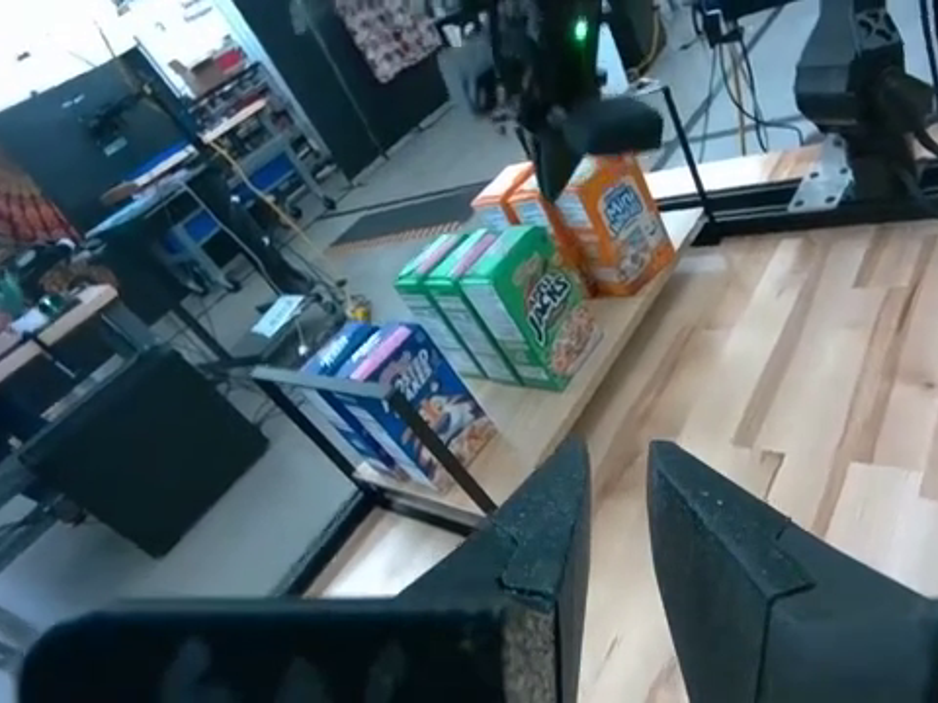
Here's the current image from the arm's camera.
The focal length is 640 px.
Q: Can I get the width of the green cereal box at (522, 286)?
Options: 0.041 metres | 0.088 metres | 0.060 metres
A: 0.088 metres
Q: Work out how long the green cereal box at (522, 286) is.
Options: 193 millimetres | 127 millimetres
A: 127 millimetres
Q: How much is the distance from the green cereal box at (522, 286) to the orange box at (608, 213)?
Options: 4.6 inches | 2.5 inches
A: 4.6 inches
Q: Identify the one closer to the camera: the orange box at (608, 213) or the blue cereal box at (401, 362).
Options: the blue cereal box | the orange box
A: the blue cereal box
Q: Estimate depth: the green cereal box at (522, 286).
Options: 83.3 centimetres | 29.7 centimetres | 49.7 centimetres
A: 49.7 centimetres
